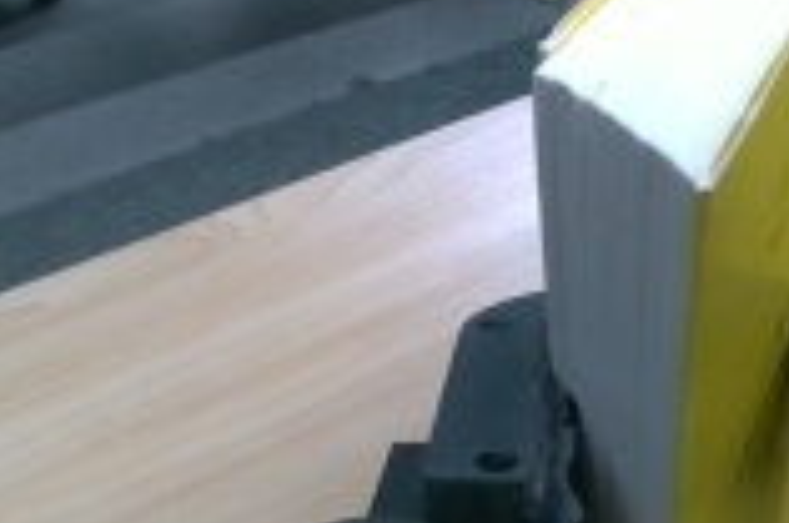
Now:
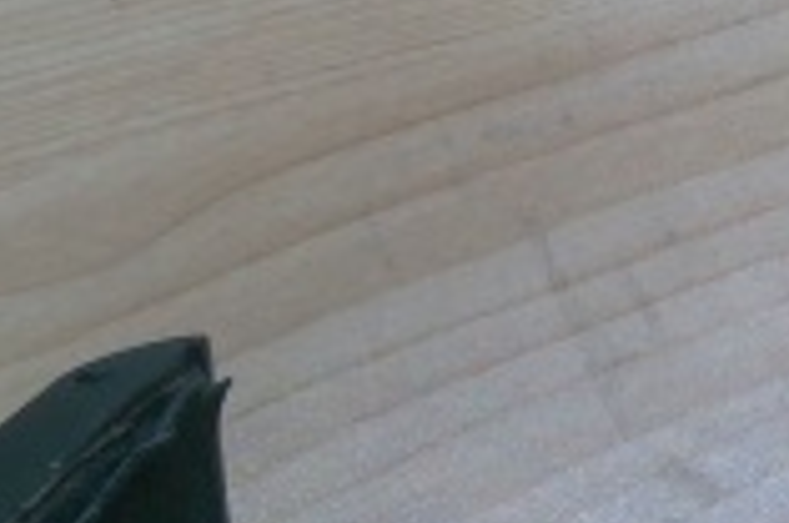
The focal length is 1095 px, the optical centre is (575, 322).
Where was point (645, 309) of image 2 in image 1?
out of view
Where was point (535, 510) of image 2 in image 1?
out of view
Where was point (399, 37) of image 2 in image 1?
out of view
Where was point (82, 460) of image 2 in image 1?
on the gripper
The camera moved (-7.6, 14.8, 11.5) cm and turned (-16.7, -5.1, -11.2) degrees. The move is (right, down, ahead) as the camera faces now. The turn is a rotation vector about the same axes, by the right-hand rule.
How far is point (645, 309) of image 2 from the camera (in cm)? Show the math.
In image 1: out of view, so can't triangulate
Depth by eye ≈ 13.7 cm
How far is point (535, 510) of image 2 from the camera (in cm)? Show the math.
In image 1: out of view, so can't triangulate
Depth by eye ≈ 12.4 cm
